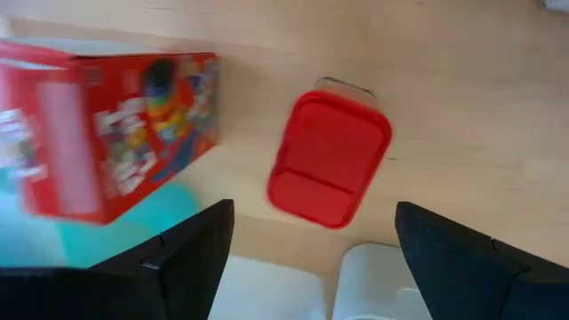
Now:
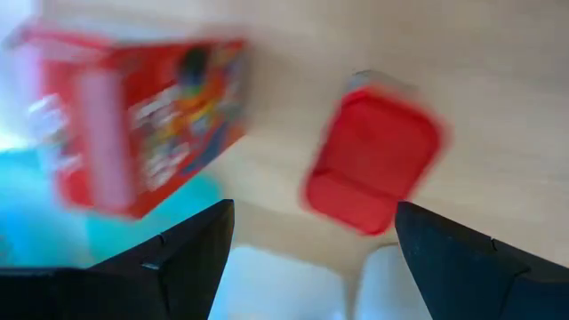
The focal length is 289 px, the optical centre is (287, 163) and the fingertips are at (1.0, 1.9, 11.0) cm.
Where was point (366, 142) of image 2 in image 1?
[319, 139]
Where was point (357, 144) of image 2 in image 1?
[312, 142]
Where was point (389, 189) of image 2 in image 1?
[346, 184]
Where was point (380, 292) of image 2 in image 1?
[358, 292]
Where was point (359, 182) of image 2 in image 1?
[317, 178]
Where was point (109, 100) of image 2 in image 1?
[73, 108]
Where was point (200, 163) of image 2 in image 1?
[171, 170]
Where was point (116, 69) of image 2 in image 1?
[78, 79]
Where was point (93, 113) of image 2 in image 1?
[57, 122]
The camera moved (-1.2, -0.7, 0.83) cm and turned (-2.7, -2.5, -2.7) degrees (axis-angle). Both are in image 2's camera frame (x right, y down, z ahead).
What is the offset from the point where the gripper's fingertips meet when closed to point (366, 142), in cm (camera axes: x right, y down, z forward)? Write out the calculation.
Same point in image 1: (319, 139)
Lens distortion: small
Corrected for the turn = (319, 139) rotated by (2.7, 2.5, 2.7) degrees = (333, 127)
Shift in x = 333 - 366 = -33 px
Pixels from centre = 333 - 287 = 46 px
Depth = (focal length * move right - pixels from centre * move ahead) / shift = (289 * (-1.2) - 46 * 0.83) / (-33) = (-346.8 - 38.18) / (-33) = -384.98 / (-33) = 11.7 cm
Right of the camera = (x - centre x) * depth / focal length = (366 - 287) * 11.7 / 289 = 3.2 cm
Down from the camera = (y - centre y) * depth / focal length = (142 - 163) * 11.7 / 289 = -0.9 cm
From the fingertips = (right, down, depth) - fingertips = (3.2, -0.9, 11.7) - (1.0, 1.9, 11.0) = (2.2, -2.8, 0.7) cm
Between the fingers? no
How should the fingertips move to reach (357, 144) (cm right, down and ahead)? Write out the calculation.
Same point in image 1: (312, 142)
Lens distortion: small
Corrected for the turn = (312, 142) rotated by (2.7, 2.5, 2.7) degrees = (326, 130)
Shift in x = 326 - 357 = -31 px
Pixels from centre = 326 - 287 = 39 px
Depth = (focal length * move right - pixels from centre * move ahead) / shift = (289 * (-1.2) - 39 * 0.83) / (-31) = (-346.8 - 32.37) / (-31) = -379.17 / (-31) = 12.2 cm
Right of the camera = (x - centre x) * depth / focal length = (357 - 287) * 12.2 / 289 = 3.0 cm
Down from the camera = (y - centre y) * depth / focal length = (144 - 163) * 12.2 / 289 = -0.8 cm
From the fingertips = (right, down, depth) - fingertips = (3.0, -0.8, 12.2) - (1.0, 1.9, 11.0) = (2.0, -2.7, 1.2) cm
Between the fingers? no
